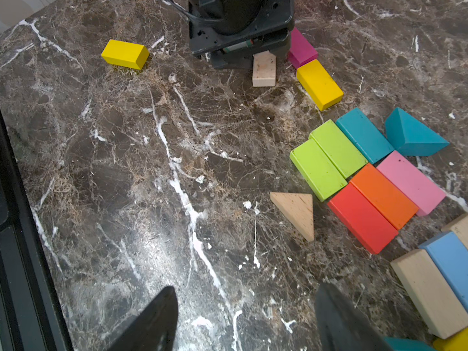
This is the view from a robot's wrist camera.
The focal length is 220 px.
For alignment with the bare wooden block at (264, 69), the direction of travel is right.
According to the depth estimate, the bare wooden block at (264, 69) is 11 inches from the camera.
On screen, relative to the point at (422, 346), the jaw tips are higher.
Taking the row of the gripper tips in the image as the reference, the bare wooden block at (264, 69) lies above it.
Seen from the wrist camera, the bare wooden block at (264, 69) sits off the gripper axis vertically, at 3 inches up.
